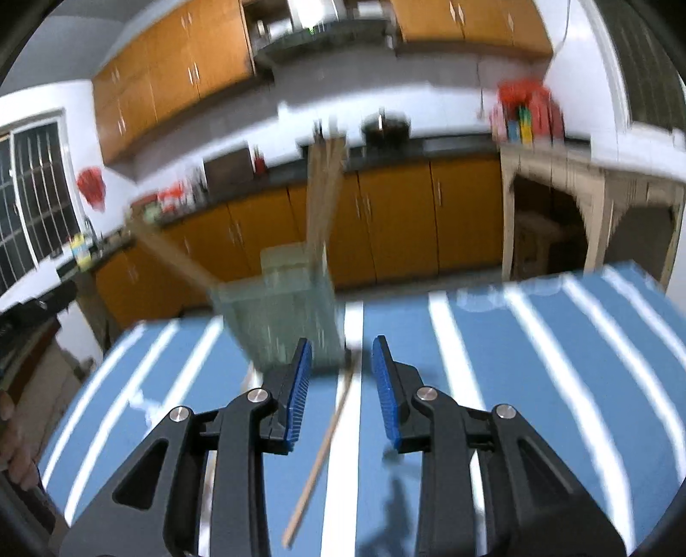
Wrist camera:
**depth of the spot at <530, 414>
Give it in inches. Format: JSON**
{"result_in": 7.8}

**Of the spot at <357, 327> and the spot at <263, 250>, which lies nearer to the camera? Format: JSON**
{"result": "spot at <357, 327>"}

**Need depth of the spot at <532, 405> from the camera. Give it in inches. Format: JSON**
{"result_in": 8.1}

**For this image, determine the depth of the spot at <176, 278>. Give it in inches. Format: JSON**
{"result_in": 66.3}

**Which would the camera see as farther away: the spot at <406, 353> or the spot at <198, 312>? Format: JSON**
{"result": "spot at <198, 312>"}

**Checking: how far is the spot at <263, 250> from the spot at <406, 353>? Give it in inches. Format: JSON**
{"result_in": 52.9}

